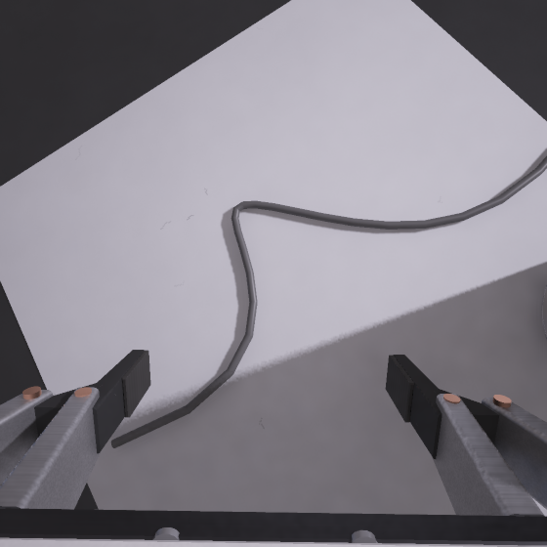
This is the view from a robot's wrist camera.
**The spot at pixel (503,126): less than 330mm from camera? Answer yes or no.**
yes

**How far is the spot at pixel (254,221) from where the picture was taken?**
179mm

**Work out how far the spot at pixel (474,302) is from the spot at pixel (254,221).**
110mm

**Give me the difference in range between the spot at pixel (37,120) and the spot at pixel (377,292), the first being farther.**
49mm

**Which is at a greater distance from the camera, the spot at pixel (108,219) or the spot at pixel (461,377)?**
the spot at pixel (108,219)

